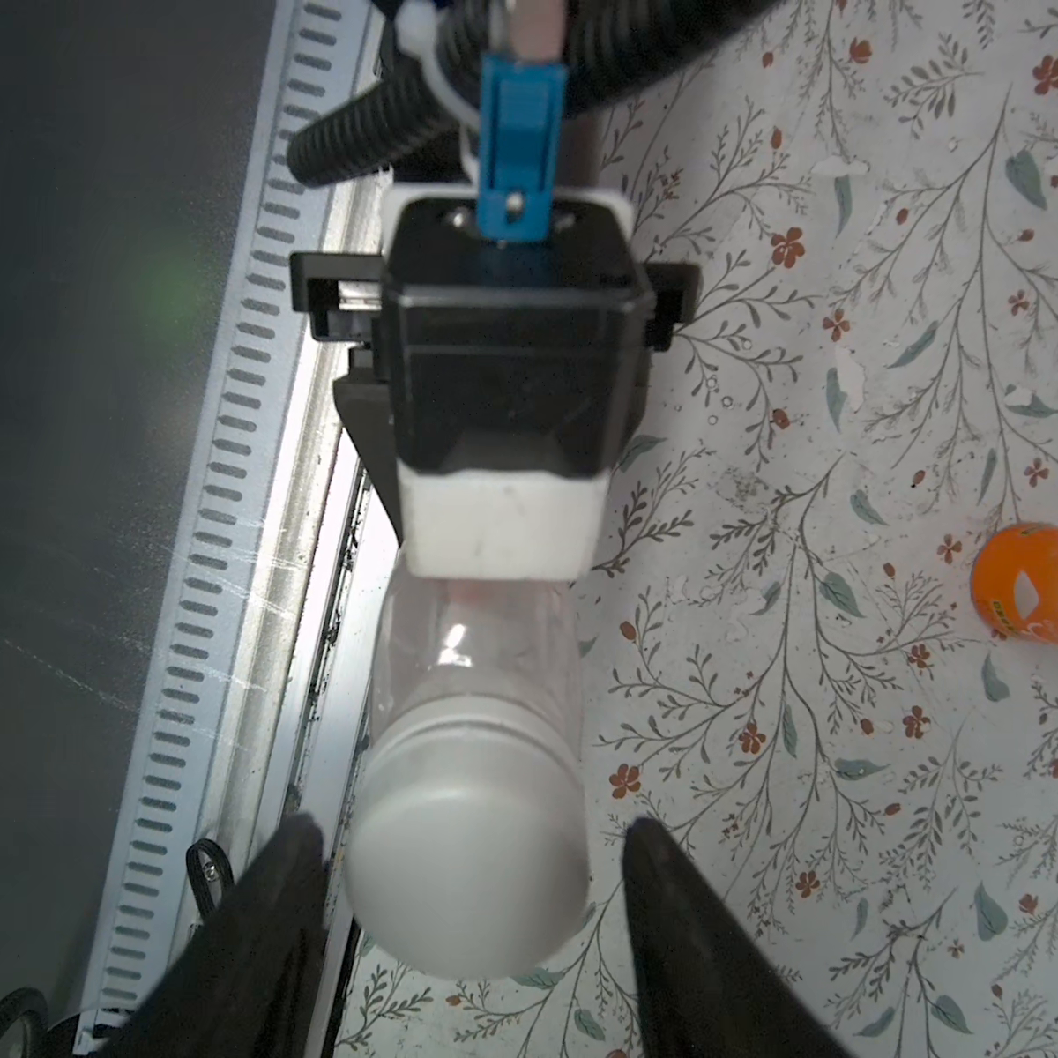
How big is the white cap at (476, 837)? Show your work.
Physical size ≈ 3.6 cm
Opposite edges: (347, 837), (586, 837)
Size in the image = 586 − 347 = 239 px
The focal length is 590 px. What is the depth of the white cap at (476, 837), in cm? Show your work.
Depth = focal length × physical size ÷ size in the image = 590 × 3.6 ÷ 239 = 8.9 cm
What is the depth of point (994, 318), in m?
0.32
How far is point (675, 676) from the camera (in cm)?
32.3
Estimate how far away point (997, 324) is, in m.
0.32
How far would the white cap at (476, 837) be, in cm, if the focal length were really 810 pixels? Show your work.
Depth = focal length × physical size ÷ size in the image = 810 × 3.6 ÷ 239 = 12.2 cm
